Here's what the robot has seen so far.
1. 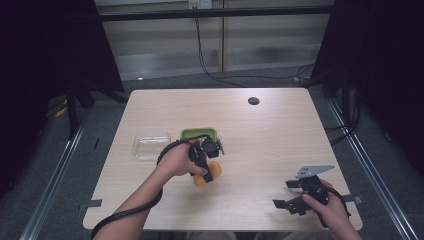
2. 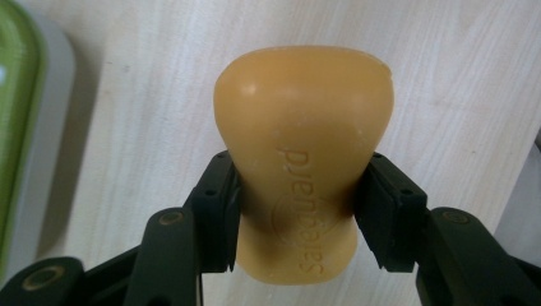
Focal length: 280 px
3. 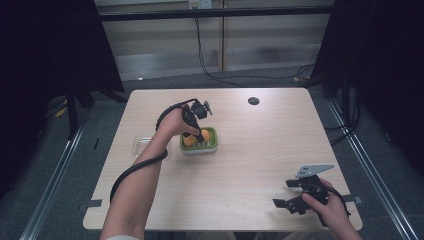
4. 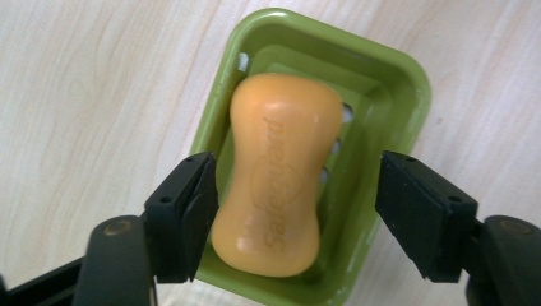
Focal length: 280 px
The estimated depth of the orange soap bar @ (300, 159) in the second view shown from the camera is 8 centimetres.
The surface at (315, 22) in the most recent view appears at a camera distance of 12 centimetres.
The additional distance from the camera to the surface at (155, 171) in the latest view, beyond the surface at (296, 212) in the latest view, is 5 centimetres.
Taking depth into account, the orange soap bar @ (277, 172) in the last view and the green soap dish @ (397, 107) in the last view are 7 centimetres apart.
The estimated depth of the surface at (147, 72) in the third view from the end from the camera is 14 centimetres.
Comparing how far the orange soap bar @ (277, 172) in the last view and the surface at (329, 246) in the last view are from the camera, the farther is the surface at (329, 246) in the last view.
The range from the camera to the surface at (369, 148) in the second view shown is 8 centimetres.
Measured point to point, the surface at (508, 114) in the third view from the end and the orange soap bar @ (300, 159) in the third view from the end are 16 centimetres apart.
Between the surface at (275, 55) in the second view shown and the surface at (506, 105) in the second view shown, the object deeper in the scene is the surface at (506, 105) in the second view shown.
